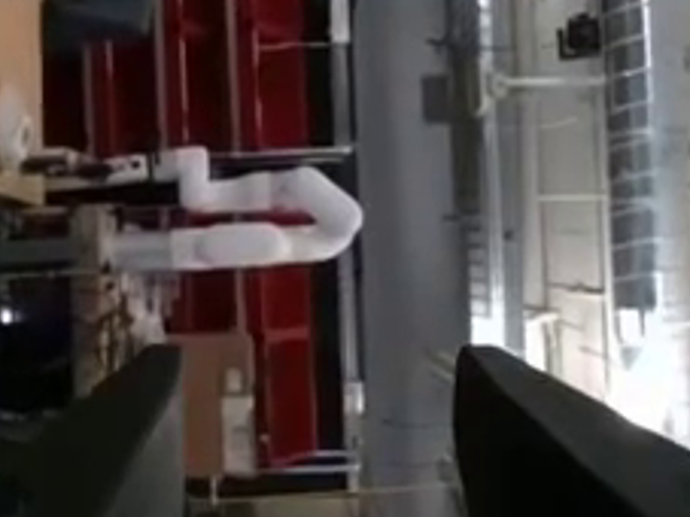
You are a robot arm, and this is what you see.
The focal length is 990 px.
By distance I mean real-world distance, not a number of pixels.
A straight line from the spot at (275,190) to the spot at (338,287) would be 8 feet long.
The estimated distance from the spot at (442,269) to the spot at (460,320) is 1 foot.
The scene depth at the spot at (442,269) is 17 feet.
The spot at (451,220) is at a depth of 17 feet.
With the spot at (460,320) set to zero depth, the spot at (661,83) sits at -4 feet.
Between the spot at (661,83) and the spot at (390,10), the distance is 5 feet.
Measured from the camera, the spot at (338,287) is 16 feet away.
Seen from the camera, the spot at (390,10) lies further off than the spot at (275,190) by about 9 feet.
